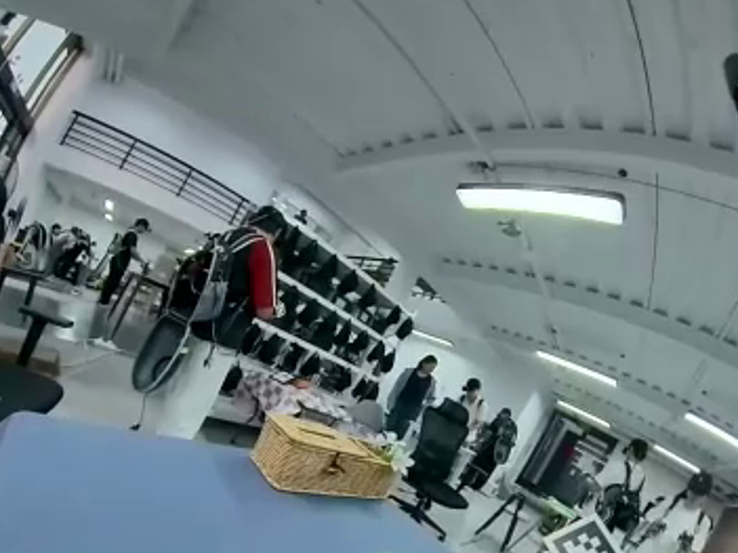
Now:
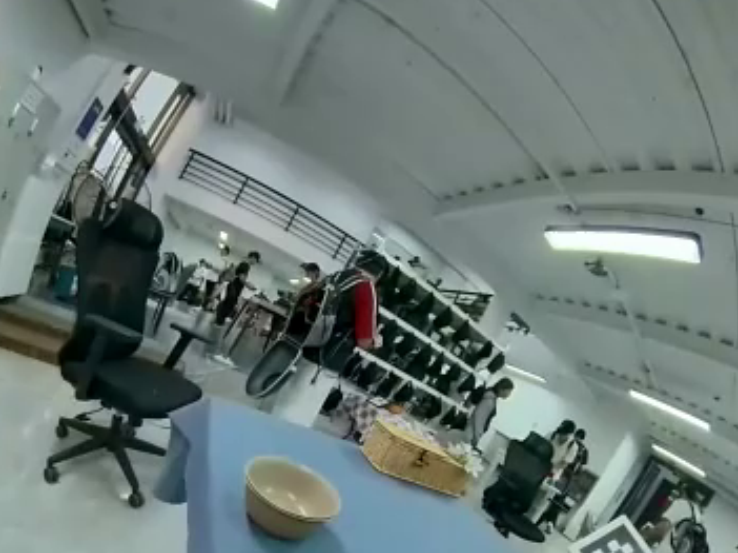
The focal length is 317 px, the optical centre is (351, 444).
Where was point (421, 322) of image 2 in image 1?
[325, 288]
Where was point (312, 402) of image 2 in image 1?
[208, 386]
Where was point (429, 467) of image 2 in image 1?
[345, 472]
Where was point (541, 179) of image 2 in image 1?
[455, 134]
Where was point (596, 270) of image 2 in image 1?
[508, 230]
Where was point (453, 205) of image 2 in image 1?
[358, 161]
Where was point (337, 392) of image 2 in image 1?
[236, 370]
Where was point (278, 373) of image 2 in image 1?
[168, 356]
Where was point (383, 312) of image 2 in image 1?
[283, 277]
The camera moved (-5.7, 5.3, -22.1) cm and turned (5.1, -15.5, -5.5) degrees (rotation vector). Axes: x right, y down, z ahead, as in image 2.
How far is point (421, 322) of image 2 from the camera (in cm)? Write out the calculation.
In image 1: (325, 288)
Lens distortion: too large to triangulate
Depth by eye ≈ 300.2 cm
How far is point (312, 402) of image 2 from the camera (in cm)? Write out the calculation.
In image 1: (208, 386)
Lens distortion: too large to triangulate
Depth by eye ≈ 208.2 cm
